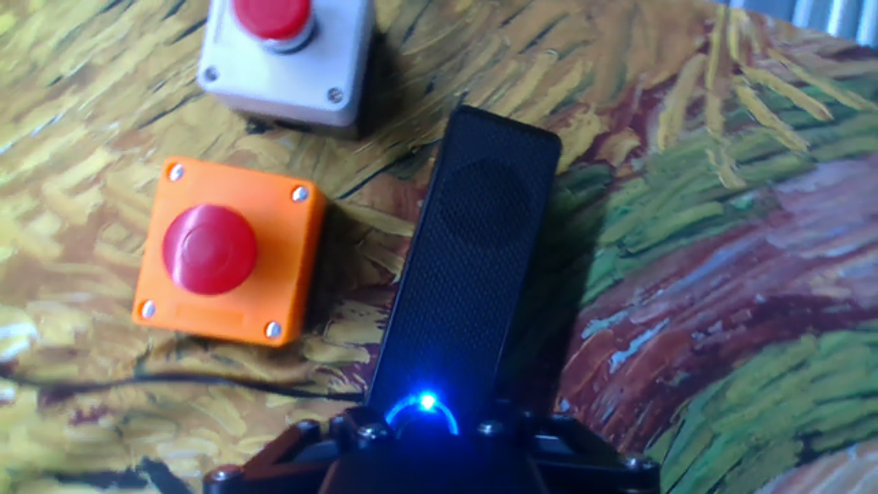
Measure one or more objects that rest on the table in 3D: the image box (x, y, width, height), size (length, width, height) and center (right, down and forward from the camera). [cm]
1. orange push button box: [133, 158, 194, 188]; [7.7, 7.5, 8.6]; [-9.7, 0.4, 30.4] cm

